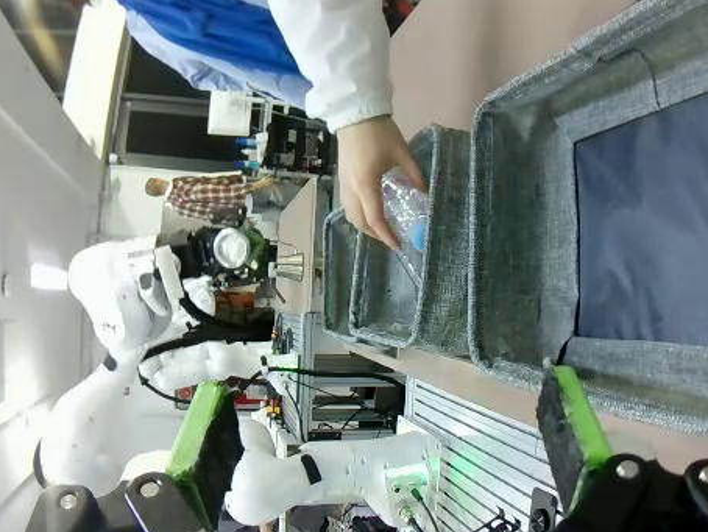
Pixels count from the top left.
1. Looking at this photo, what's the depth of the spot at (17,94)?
322.6 cm.
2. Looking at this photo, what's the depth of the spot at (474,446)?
88.8 cm.
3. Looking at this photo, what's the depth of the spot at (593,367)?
40.2 cm.
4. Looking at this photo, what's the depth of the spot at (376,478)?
101.1 cm.
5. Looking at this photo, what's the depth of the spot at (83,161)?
518.2 cm.
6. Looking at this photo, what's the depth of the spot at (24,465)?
340.4 cm.
